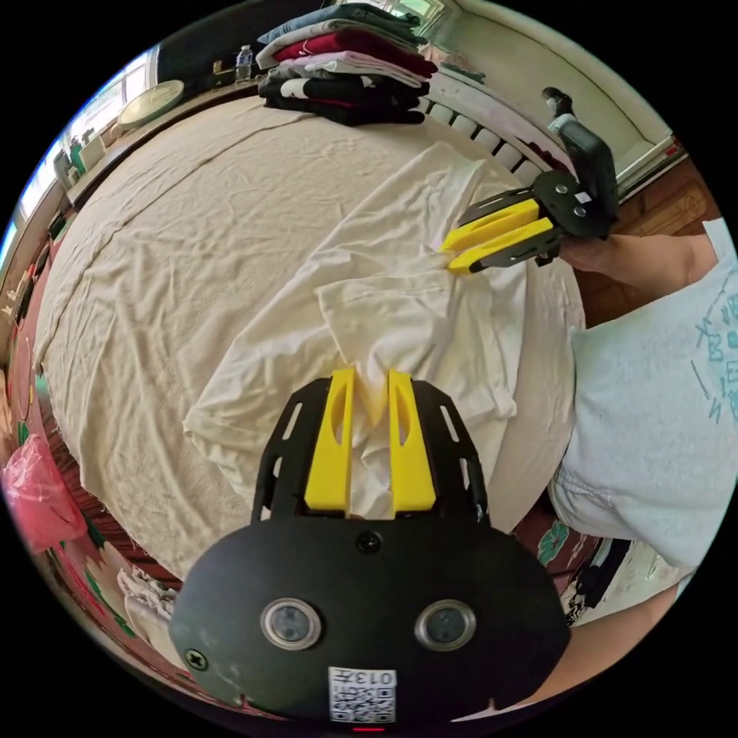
Query: Can you tell how far the spot at pixel x=503, y=293 is from the camera?
Result: Along the camera's viewing axis, the spot at pixel x=503, y=293 is 28.4 cm out.
Query: The spot at pixel x=326, y=348 vs the spot at pixel x=494, y=277: is the first one farther from the camera? Yes or no?
Result: No.
Query: quick q: the spot at pixel x=530, y=303 under 10 cm from the cam? Yes or no?
Result: No.
Query: Distance, the spot at pixel x=494, y=277 to the spot at pixel x=530, y=303?
Result: The Euclidean distance from the spot at pixel x=494, y=277 to the spot at pixel x=530, y=303 measures 9.2 cm.
Query: Estimate depth: the spot at pixel x=201, y=487.
Result: The spot at pixel x=201, y=487 appears at a camera distance of 15.2 cm.
Query: At what distance from the camera does the spot at pixel x=242, y=201 appear?
Result: From the viewpoint of this photo, the spot at pixel x=242, y=201 is 20.7 cm away.
Query: From where this photo was taken, how far away is the spot at pixel x=513, y=492?
Result: The spot at pixel x=513, y=492 sits 24.0 cm from the camera.
